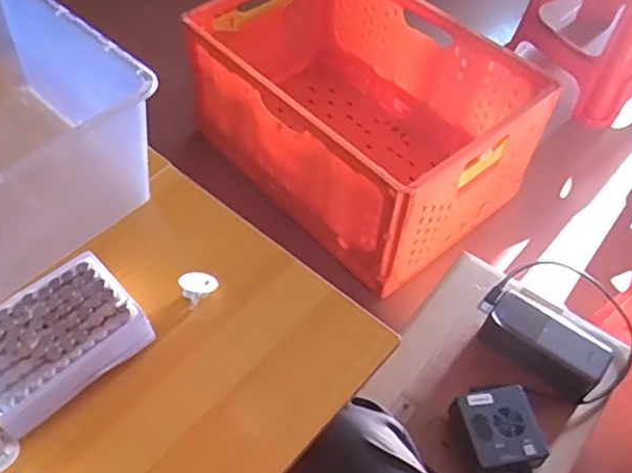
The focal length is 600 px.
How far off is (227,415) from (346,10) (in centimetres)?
96.4

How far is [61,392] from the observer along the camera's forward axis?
45.2cm

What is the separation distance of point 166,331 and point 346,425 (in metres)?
0.171

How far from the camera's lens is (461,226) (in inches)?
43.55

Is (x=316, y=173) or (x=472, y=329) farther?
(x=316, y=173)

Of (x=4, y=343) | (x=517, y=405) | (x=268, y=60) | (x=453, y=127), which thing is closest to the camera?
(x=4, y=343)

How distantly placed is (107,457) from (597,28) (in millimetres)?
1412

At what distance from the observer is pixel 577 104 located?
1324mm

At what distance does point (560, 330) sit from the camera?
66.0 centimetres

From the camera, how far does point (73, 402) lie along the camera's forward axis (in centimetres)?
47.1

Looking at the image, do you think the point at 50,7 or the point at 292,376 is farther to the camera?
the point at 50,7

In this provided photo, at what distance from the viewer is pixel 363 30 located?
1.225 m

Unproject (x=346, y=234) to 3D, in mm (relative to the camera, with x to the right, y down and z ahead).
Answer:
(51, -4, 1050)

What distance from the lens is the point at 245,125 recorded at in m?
1.121

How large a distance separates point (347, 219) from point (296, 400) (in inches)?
22.27

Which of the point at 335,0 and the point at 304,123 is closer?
the point at 304,123

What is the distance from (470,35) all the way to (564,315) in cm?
55.8

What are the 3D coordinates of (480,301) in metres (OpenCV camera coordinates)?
(0.197, 0.079, 0.737)

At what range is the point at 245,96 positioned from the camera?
105.6 centimetres

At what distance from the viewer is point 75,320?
47.1cm

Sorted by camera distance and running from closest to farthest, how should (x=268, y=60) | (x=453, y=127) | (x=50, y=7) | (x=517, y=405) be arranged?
(x=50, y=7), (x=517, y=405), (x=453, y=127), (x=268, y=60)

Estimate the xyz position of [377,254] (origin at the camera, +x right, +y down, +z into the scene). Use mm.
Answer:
(101, 29, 1014)

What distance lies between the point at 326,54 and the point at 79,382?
3.329ft
